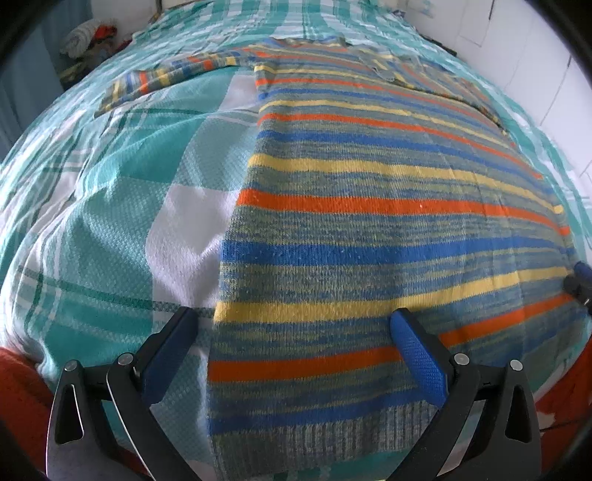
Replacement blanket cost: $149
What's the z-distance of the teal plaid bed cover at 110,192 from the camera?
11.0 cm

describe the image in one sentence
A gripper's black and blue fingers are in front of a striped cloth in blue, yellow and orange, spread over a teal and white plaid bed cover.

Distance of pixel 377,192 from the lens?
11.7 cm

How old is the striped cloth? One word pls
Unknown

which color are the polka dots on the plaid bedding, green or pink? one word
Neither

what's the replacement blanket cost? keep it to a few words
$149

